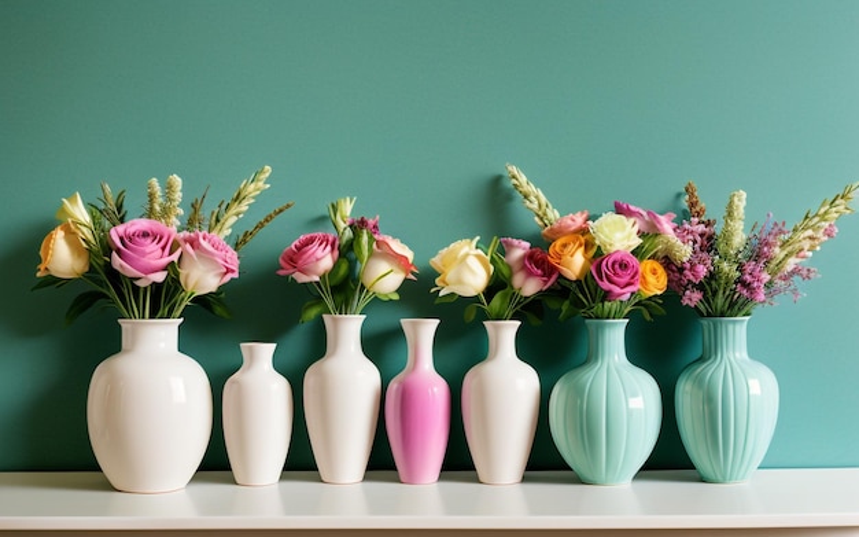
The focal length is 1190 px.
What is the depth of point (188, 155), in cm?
136.7
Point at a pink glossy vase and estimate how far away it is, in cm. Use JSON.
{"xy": [417, 408], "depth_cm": 126.5}
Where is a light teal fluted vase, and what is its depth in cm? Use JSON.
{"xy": [605, 409], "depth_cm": 125.1}
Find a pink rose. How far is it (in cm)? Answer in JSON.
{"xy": [143, 250], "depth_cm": 122.3}
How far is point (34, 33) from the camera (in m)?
1.37
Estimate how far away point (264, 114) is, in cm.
137.3
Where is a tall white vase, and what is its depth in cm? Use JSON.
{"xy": [148, 409], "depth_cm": 122.4}
